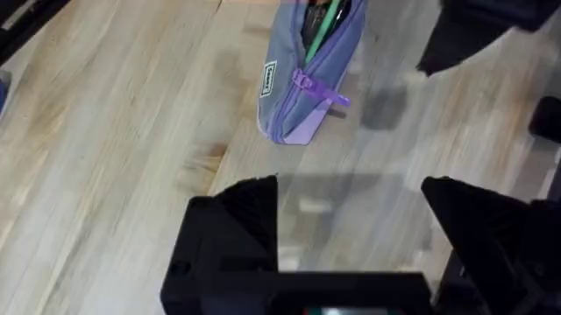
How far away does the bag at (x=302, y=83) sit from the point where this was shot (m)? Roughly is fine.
0.31 m
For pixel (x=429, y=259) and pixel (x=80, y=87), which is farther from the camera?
pixel (x=80, y=87)
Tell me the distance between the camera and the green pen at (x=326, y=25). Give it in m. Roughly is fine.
0.34 m
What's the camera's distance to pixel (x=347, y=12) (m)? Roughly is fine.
0.35 m
